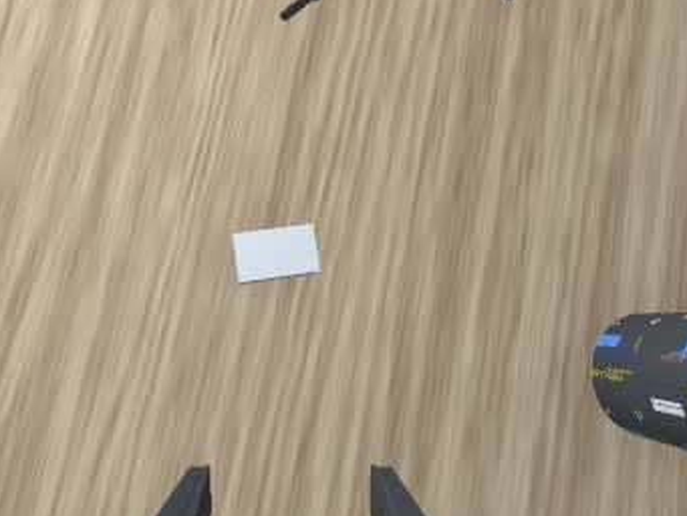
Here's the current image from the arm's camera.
Along the camera's viewing axis, pixel (641, 448) is 33 cm out.
As far as I can tell, the bolt seen at (303, 1) is 31 cm from the camera.
Between pixel (669, 101) and pixel (79, 99), the one more in the foreground is pixel (79, 99).
The block seen at (275, 252) sits 27 cm from the camera.
The z-distance from the camera to pixel (174, 371) is 27 cm.
The image puts pixel (321, 295) at a depth of 30 cm.
